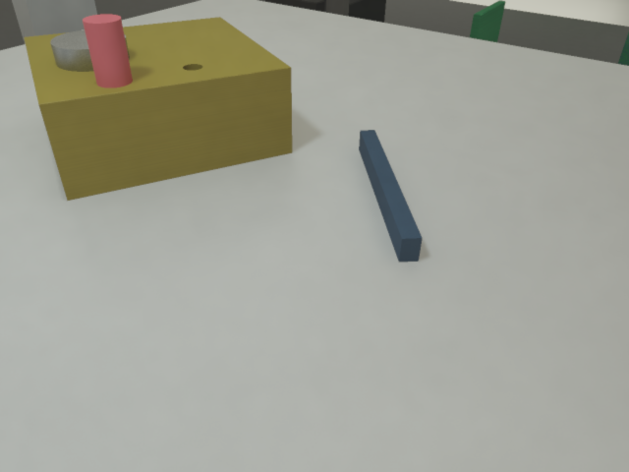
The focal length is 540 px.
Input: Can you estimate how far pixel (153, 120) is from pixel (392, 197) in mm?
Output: 170 mm
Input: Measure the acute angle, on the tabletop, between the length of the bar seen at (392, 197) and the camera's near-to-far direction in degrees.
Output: 6°
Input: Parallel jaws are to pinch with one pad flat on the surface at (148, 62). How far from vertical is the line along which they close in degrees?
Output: 0°
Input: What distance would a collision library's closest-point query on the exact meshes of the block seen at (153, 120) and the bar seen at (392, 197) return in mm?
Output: 55 mm
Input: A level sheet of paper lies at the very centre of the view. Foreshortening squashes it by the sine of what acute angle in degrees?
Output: 36°
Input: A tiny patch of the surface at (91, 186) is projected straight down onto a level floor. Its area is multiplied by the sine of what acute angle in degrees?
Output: 0°
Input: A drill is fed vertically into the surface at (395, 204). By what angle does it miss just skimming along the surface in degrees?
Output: 89°
